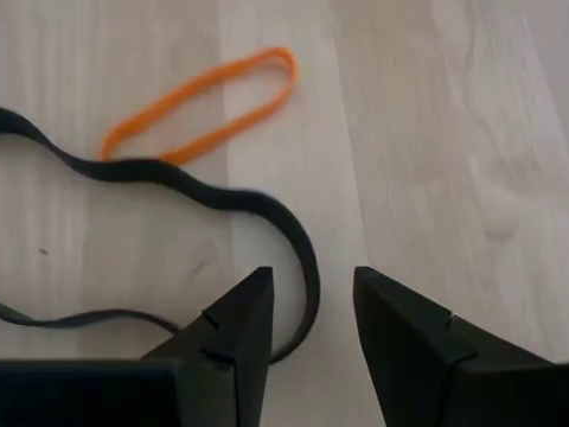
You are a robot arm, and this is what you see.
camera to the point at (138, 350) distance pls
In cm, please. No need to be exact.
12
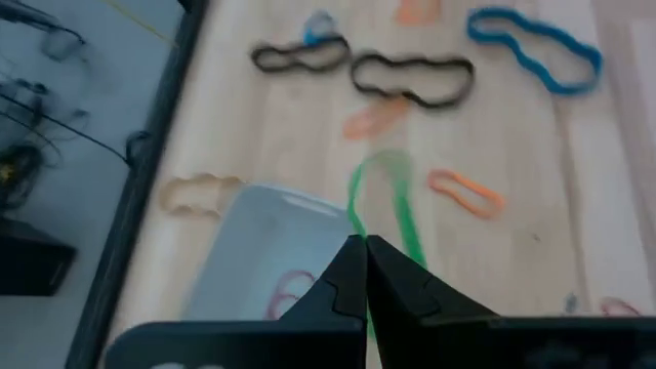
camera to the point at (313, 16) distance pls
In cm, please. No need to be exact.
47
